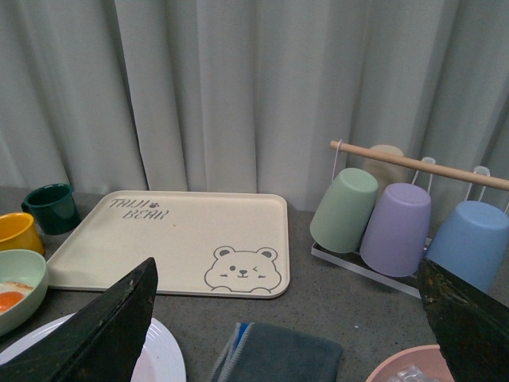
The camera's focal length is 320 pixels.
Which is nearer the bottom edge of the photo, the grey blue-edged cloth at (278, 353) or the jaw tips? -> The grey blue-edged cloth at (278, 353)
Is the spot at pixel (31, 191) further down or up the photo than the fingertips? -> Up
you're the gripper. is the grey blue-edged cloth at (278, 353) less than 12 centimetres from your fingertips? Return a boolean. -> False
